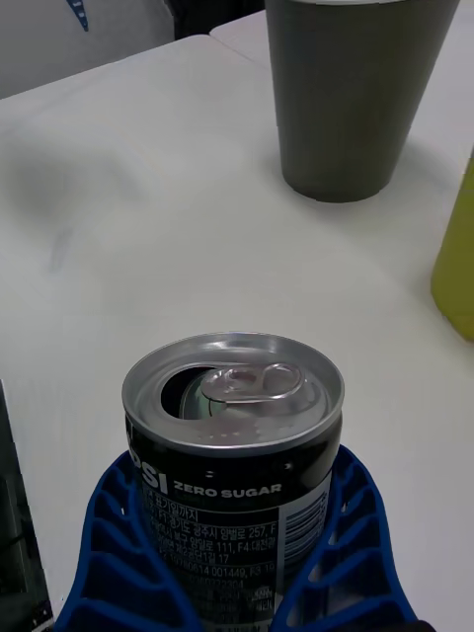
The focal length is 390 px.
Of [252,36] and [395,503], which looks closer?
[395,503]

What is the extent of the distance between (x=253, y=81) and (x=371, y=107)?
0.420 metres

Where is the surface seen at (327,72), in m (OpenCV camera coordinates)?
(0.093, -0.242, 0.377)

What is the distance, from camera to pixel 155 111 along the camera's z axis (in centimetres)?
70.2

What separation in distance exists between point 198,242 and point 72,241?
0.172 meters

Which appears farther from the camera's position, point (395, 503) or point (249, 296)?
point (249, 296)

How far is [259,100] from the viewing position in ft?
2.263

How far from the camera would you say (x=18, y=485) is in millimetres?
340

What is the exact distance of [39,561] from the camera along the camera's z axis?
303 mm

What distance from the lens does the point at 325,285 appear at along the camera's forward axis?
0.434 m

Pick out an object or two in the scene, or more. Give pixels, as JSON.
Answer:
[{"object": "black label", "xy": [232, 465]}]

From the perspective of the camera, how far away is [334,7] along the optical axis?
328 mm

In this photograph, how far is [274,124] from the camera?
2.094ft

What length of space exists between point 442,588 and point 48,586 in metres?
0.287

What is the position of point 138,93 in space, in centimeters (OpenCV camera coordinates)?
(-18.3, -44.0, 74.9)

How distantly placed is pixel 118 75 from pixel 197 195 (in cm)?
46.2

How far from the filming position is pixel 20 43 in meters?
1.318

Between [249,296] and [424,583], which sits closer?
[424,583]
